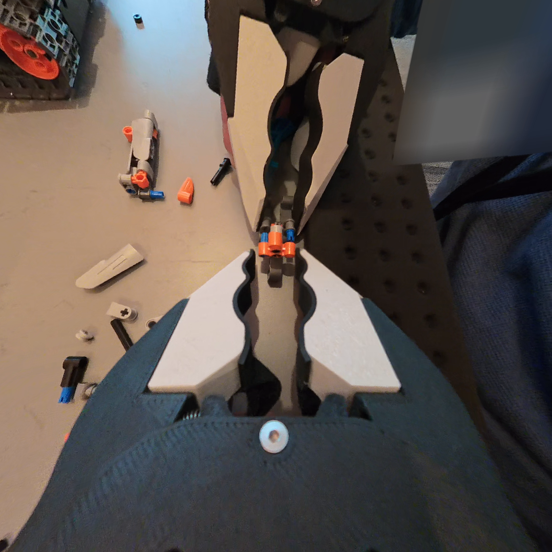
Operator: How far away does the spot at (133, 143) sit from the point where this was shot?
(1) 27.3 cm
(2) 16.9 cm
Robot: (2) 16.9 cm
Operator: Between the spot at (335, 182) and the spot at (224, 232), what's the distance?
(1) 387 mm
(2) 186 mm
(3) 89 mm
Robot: (3) 89 mm
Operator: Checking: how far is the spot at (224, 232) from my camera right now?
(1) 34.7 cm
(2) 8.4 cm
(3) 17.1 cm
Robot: (3) 17.1 cm
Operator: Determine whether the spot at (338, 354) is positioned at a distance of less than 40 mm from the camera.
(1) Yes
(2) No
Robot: (2) No
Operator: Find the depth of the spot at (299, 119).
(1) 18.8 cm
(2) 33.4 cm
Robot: (1) 18.8 cm
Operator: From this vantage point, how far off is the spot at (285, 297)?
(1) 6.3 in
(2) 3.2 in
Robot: (1) 6.3 in
